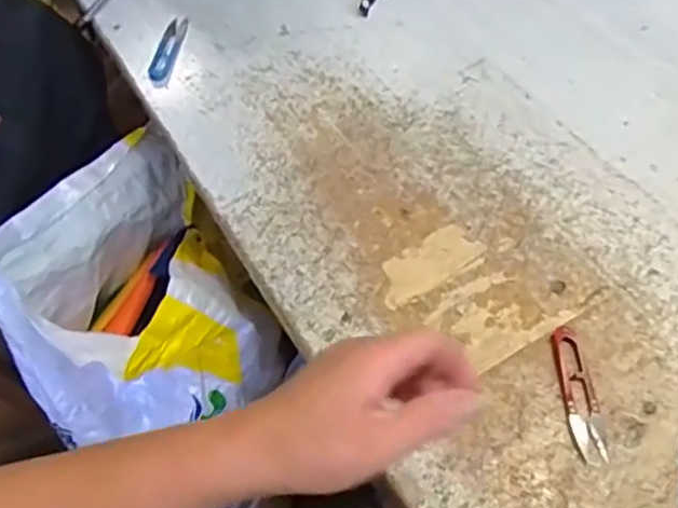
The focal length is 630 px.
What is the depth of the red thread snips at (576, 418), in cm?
52.3
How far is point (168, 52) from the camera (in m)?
0.770
